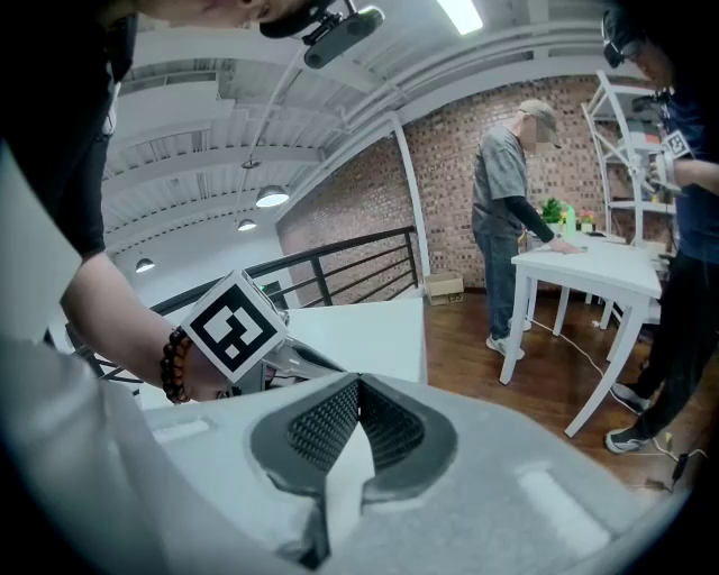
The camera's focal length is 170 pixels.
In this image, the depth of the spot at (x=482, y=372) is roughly 95 centimeters.
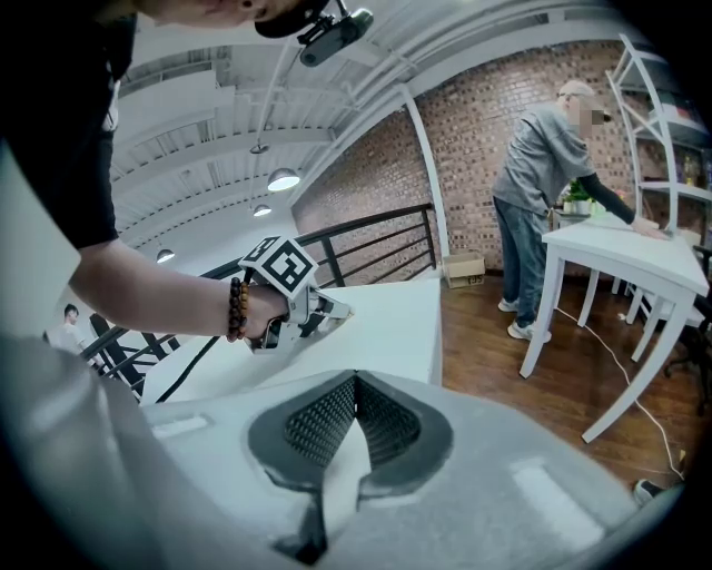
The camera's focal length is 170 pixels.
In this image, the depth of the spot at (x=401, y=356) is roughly 20 centimeters.
